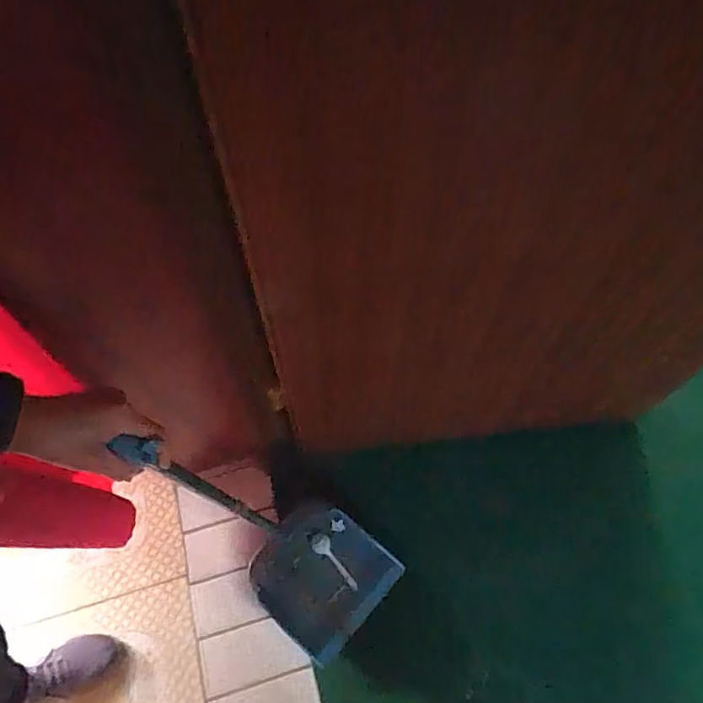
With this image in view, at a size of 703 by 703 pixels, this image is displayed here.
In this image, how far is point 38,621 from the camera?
1000 millimetres

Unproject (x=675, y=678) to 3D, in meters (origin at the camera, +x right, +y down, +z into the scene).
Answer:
(0.578, 0.584, 0.952)

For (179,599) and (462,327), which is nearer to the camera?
(462,327)

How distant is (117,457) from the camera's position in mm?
464

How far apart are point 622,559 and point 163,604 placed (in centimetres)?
91.9

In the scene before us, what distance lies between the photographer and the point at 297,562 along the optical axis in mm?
1050

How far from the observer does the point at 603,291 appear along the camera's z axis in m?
0.751

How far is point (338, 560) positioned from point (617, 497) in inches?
23.40

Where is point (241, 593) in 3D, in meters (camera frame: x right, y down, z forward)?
(-0.216, 0.477, 1.050)

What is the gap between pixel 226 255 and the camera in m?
0.631

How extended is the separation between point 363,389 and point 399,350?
115 mm

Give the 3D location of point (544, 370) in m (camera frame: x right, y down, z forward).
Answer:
(0.322, 0.032, 0.887)

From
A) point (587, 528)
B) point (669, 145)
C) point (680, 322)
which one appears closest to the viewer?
point (669, 145)

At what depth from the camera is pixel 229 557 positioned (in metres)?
1.084

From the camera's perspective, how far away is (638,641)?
100.0 centimetres

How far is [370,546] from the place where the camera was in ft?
3.380

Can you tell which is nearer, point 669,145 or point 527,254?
point 669,145

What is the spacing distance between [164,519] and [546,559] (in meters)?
0.808

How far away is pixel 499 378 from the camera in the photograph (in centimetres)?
90.2

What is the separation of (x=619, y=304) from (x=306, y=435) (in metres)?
0.592

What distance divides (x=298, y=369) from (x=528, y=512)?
2.154ft

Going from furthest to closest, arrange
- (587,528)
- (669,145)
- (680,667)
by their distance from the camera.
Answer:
(587,528) → (680,667) → (669,145)
